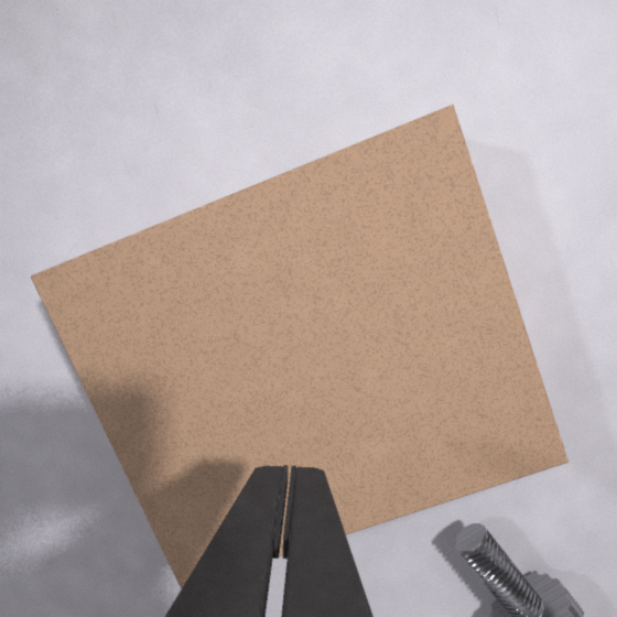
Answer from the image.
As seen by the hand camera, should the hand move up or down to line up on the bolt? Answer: down
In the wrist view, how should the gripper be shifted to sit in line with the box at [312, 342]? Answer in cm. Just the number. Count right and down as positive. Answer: [+0.4, -1.2]
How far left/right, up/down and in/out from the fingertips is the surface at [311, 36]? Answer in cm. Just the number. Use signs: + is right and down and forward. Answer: [+0.2, -12.4, +11.5]
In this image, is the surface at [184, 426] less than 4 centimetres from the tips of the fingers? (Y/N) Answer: N
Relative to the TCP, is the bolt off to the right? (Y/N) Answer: Y
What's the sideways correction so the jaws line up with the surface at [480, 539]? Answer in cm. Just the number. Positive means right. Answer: +7.4
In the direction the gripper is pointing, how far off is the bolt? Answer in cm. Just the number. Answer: 8.1
